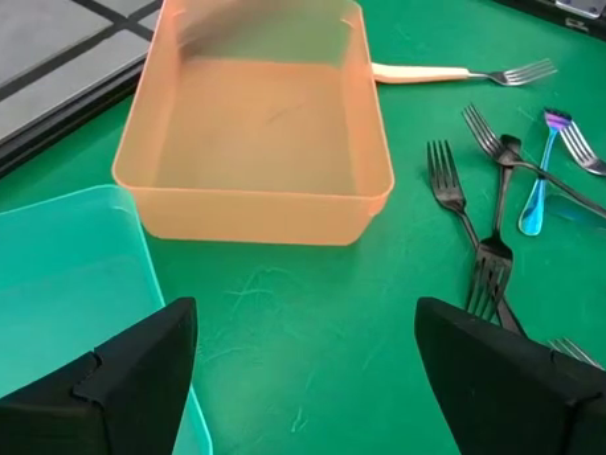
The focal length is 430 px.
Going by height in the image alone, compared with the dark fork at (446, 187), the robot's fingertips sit lower.
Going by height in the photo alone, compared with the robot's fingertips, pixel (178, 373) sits lower.
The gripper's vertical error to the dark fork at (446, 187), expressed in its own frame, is 25 mm down.
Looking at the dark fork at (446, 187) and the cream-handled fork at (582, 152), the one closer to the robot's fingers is the dark fork.
